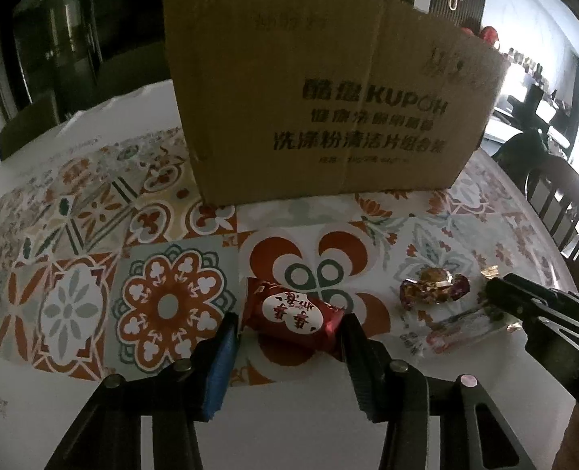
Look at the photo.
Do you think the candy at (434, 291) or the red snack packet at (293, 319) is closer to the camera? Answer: The red snack packet.
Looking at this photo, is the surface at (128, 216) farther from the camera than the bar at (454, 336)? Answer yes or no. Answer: Yes.
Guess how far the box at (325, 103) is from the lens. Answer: 124 mm.
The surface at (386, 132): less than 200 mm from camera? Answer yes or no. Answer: Yes.
